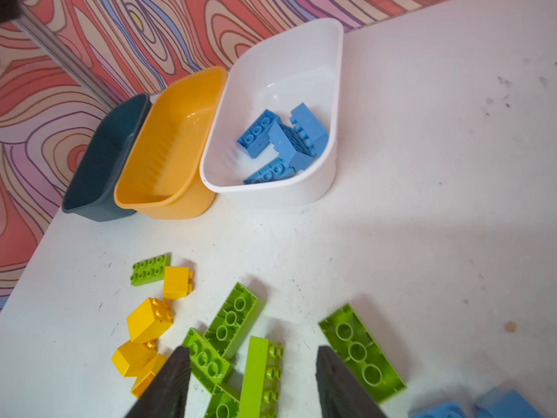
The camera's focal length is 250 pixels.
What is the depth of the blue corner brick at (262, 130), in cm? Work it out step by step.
True size ≈ 6.5 cm
Edge pixels: (244, 151), (276, 115)
Apparent size = sqrt((276 - 244)^2 + (151 - 115)^2) = 48 px
Depth = focal length * true size / apparent size = 250 * 6.5 / 48 = 33.9 cm
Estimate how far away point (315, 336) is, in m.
0.228
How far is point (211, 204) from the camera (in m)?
0.366
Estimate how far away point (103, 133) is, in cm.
53.9
